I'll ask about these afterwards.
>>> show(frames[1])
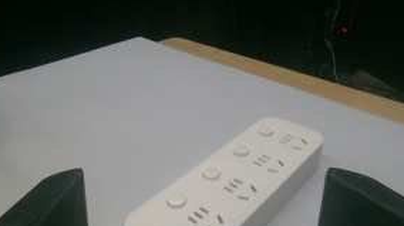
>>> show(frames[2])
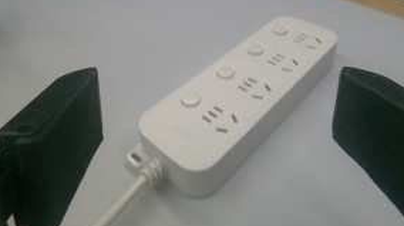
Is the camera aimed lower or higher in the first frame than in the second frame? higher
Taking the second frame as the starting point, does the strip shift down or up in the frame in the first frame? down
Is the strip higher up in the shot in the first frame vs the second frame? no
